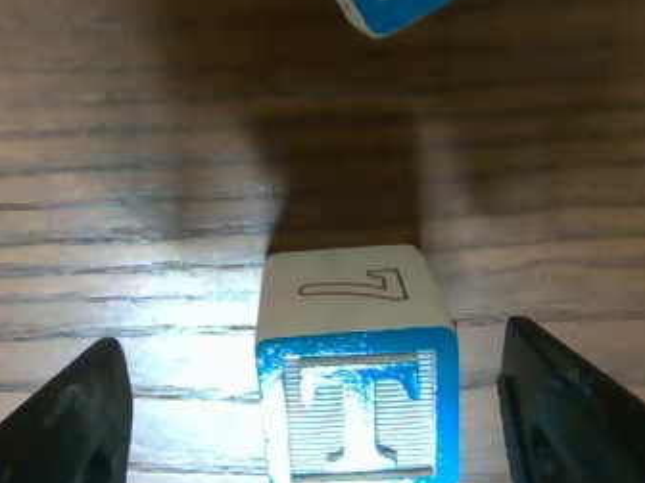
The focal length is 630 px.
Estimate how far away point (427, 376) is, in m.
0.092
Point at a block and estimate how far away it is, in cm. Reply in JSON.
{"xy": [358, 342], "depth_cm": 9.1}
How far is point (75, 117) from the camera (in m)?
0.113
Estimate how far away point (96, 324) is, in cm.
12.4
